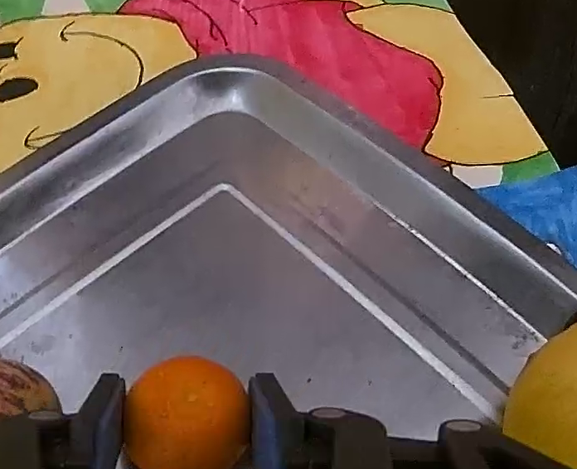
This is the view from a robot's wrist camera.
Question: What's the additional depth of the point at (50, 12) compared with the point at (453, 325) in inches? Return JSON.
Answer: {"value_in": 5.6}

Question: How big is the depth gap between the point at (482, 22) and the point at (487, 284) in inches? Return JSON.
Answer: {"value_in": 20.9}

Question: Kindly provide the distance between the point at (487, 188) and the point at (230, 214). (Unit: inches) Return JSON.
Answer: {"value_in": 3.8}

